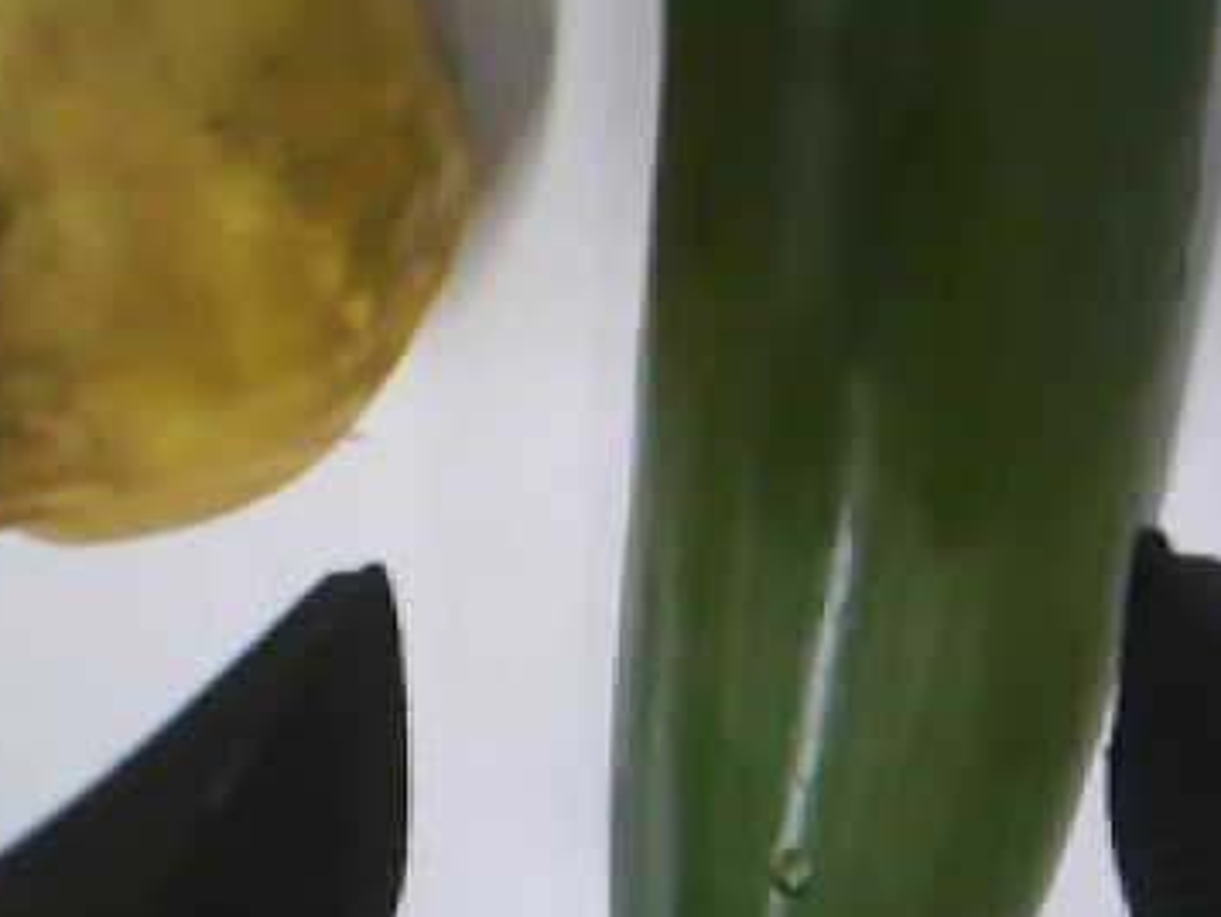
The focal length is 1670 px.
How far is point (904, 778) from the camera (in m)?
0.147
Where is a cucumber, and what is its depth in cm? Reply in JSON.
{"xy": [942, 5], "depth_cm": 12.6}
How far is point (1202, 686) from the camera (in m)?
0.101
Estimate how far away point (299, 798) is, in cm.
9.5
